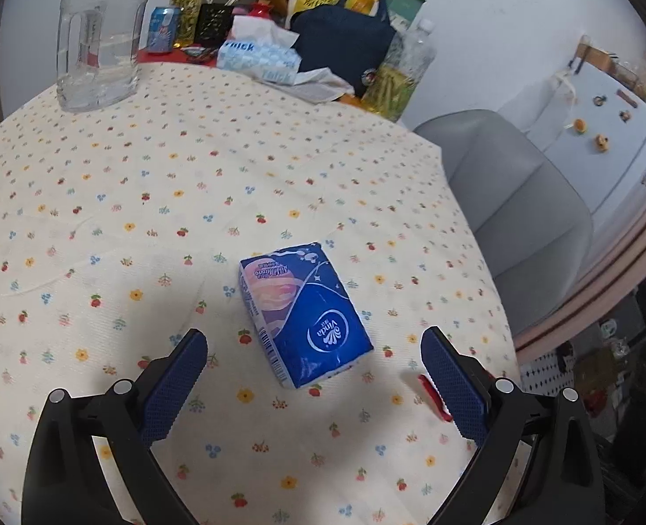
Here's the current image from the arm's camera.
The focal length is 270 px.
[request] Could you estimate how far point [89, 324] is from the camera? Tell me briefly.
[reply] 99mm.
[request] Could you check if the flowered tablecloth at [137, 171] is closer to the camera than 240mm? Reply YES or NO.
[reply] YES
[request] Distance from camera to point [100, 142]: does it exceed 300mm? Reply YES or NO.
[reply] NO
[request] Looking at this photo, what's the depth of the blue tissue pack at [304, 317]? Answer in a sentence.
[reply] It's about 132mm away.
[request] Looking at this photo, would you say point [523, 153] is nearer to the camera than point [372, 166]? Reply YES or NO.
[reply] NO
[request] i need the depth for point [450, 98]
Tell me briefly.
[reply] 787mm.
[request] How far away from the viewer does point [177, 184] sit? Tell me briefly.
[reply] Roughly 177mm.
